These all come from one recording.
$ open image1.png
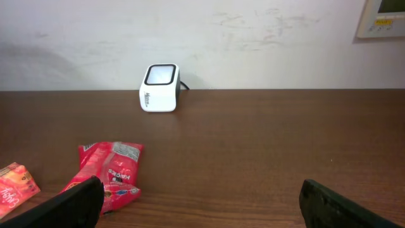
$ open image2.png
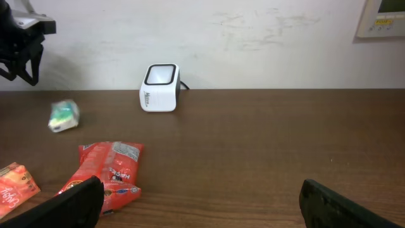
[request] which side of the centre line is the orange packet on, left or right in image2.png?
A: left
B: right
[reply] A
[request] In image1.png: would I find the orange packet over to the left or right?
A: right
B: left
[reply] B
